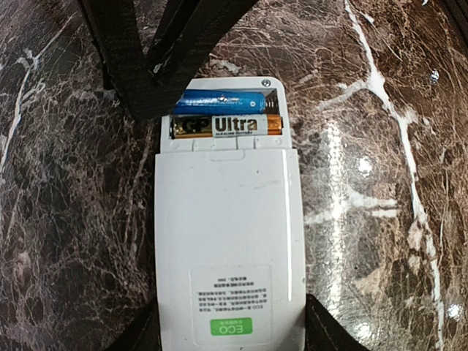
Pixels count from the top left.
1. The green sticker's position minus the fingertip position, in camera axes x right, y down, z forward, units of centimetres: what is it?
(0.1, -0.1, -1.4)
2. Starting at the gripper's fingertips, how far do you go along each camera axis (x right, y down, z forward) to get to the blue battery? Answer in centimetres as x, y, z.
(-0.7, -8.3, 0.4)
